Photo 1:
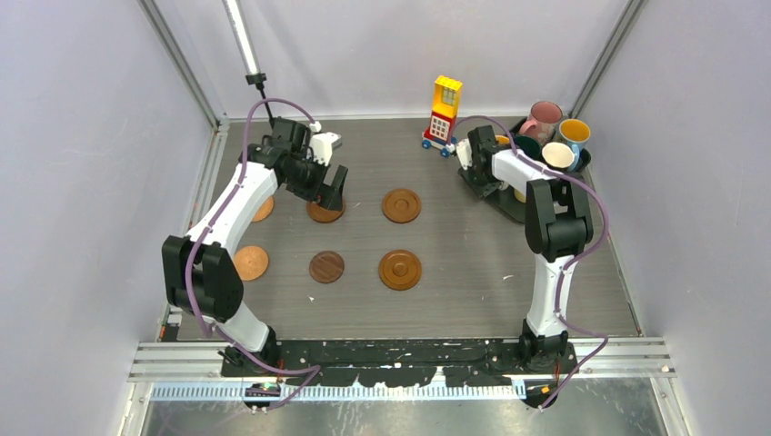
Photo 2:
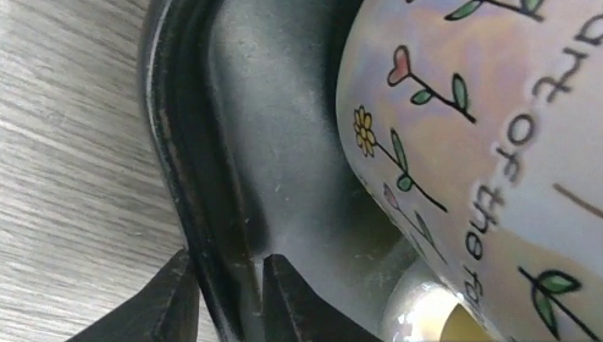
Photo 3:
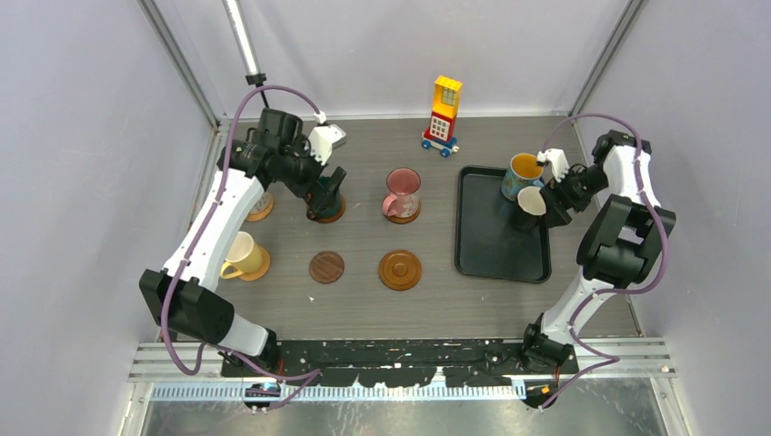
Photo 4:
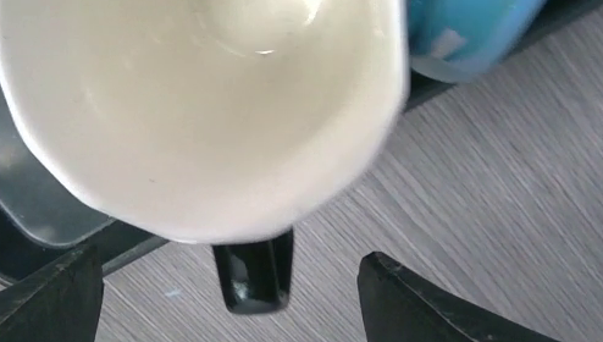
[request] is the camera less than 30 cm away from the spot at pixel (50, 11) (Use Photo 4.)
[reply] yep
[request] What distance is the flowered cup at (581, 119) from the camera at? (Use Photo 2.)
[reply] approx. 7.2 cm
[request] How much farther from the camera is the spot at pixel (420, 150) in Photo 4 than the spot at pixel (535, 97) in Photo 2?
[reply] 14.8 cm
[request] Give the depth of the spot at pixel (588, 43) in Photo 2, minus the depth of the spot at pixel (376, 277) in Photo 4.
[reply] -6.0 cm
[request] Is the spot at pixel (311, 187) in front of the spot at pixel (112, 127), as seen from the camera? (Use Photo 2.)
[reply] nope
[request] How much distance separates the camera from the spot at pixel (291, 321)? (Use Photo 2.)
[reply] approx. 9.2 cm
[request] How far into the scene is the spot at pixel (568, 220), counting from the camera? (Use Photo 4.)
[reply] approx. 23.3 cm
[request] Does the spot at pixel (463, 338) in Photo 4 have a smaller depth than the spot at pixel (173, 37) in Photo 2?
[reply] yep
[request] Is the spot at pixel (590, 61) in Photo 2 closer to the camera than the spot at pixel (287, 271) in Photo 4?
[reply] yep
